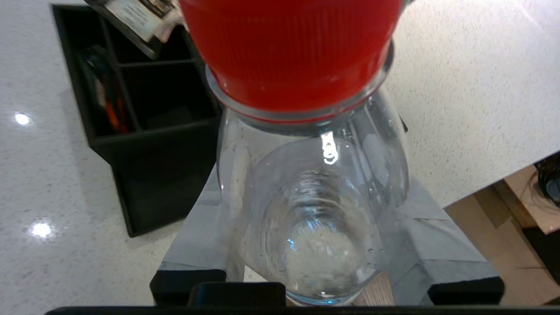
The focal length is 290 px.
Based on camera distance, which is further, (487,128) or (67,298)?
(487,128)

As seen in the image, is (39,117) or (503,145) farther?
(503,145)

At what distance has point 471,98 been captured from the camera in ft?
1.473

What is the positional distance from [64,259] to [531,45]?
2.526 ft

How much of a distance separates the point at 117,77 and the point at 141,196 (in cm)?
12.8

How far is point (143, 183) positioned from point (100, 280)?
10.6 centimetres

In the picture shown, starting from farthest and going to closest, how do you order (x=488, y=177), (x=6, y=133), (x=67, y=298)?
(x=488, y=177)
(x=6, y=133)
(x=67, y=298)

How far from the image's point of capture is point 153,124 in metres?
0.349

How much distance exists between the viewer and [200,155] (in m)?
0.333

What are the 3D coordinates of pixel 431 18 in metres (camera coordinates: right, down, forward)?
(0.266, -0.254, 0.510)

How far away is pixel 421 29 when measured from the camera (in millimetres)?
497

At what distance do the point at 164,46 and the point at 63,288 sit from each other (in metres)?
0.277

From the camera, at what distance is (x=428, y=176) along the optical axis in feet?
1.281

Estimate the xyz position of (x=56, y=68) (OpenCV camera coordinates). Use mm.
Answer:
(-298, -120, 367)

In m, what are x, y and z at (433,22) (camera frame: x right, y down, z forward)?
(0.268, -0.246, 0.507)

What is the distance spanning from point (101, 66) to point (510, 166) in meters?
0.542

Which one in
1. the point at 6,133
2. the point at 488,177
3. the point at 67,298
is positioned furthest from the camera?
the point at 488,177

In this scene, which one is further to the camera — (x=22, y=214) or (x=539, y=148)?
(x=539, y=148)

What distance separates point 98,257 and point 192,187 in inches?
4.63

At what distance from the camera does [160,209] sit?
31.3 centimetres

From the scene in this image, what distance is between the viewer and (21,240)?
28.6cm

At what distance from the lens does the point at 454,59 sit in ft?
1.567

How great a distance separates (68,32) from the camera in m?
0.282
